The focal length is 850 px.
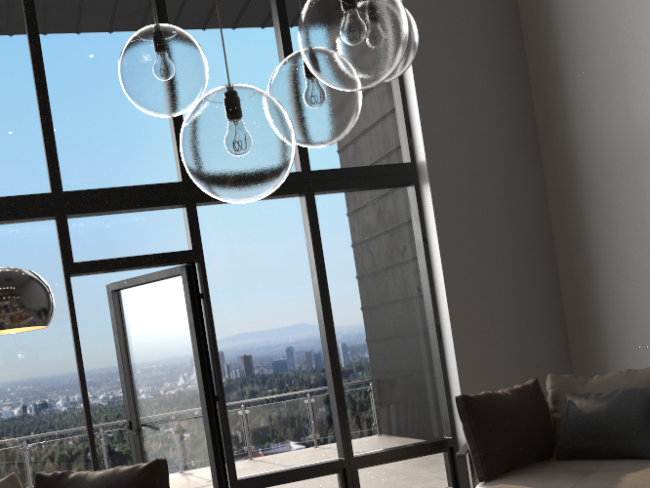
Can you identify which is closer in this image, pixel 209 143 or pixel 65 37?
pixel 209 143

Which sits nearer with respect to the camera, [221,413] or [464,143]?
[221,413]

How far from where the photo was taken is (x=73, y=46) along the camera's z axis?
5.85 metres

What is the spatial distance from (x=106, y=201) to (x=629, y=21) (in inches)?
138

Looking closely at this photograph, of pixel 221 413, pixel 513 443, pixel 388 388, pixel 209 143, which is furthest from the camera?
pixel 388 388

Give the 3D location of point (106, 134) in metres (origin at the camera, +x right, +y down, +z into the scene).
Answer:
(-1.47, -0.73, 5.83)

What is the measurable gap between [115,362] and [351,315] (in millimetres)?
17103

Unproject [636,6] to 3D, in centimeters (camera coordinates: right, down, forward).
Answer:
(192, -145, 558)

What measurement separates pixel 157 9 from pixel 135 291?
1938 mm

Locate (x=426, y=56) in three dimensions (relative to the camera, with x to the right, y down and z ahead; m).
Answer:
(0.72, -1.34, 6.42)

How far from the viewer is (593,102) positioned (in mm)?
6011

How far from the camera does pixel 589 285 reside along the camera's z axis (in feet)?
20.3

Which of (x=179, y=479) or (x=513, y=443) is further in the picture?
(x=179, y=479)

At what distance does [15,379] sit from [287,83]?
157 inches

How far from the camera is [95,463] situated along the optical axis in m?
5.34

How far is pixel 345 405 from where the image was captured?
5.96 metres

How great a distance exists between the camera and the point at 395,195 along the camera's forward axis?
21.2ft

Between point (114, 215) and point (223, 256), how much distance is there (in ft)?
2.58

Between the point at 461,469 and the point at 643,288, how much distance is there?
1.85 metres

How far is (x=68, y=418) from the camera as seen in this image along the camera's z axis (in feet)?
17.8

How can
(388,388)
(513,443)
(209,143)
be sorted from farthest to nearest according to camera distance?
1. (388,388)
2. (513,443)
3. (209,143)

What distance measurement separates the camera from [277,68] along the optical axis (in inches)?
84.3

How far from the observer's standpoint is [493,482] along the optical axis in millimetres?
4615
